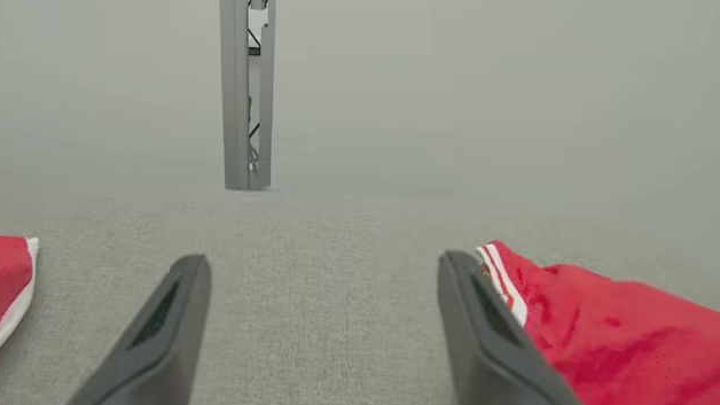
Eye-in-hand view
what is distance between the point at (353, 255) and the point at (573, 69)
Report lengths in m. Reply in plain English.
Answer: The direct distance between the point at (353, 255) and the point at (573, 69) works out to 0.547m.
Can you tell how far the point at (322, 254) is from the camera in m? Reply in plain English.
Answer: In this image, the depth of the point at (322, 254) is roughly 0.393m.
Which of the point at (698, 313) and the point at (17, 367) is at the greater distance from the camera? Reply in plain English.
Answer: Of the point at (698, 313) and the point at (17, 367), the one farther from the camera is the point at (698, 313).
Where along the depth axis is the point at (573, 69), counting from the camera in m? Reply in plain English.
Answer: The point at (573, 69) has a depth from the camera of 0.803m.
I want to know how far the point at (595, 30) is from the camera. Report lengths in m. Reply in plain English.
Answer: The camera depth at the point at (595, 30) is 0.788m.
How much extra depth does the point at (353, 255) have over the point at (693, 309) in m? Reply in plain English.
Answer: Taking the point at (693, 309) as the reference, the point at (353, 255) is farther away by 0.055m.
